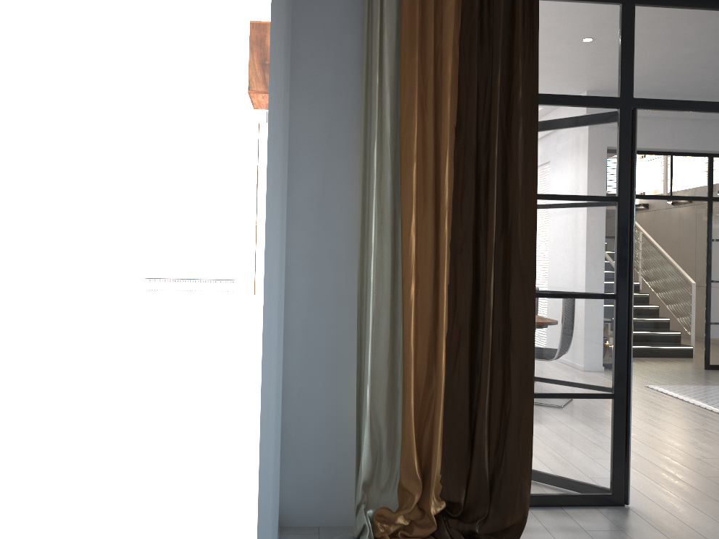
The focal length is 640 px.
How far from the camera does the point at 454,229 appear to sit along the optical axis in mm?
3001

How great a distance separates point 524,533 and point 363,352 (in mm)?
1131

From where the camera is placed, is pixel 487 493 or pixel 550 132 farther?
pixel 550 132

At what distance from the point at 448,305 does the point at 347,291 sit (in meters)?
0.48

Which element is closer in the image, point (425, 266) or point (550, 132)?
point (425, 266)

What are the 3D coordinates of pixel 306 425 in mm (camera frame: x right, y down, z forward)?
(-252, 736, 3033)

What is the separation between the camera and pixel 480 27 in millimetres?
3012

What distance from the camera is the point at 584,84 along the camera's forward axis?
3346 mm

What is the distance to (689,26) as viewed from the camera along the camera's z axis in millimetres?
3390

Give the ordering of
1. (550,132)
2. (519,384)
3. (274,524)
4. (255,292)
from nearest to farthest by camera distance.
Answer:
(274,524) → (519,384) → (550,132) → (255,292)

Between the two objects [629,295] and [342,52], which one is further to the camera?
[629,295]

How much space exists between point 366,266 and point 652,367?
6.40m

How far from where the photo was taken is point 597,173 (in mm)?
3360

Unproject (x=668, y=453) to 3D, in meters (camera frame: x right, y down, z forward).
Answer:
(2.10, 1.25, 4.37)

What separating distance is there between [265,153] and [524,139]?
287cm

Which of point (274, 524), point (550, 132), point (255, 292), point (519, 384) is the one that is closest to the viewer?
point (274, 524)

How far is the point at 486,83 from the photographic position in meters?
3.01

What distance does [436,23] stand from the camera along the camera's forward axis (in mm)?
3008

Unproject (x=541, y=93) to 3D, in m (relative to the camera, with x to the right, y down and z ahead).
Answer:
(0.95, -0.92, 3.32)

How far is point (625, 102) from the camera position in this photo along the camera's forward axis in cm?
335

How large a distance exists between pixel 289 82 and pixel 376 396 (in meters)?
1.51

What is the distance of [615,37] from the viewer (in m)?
3.36

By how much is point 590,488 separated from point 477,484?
2.73ft
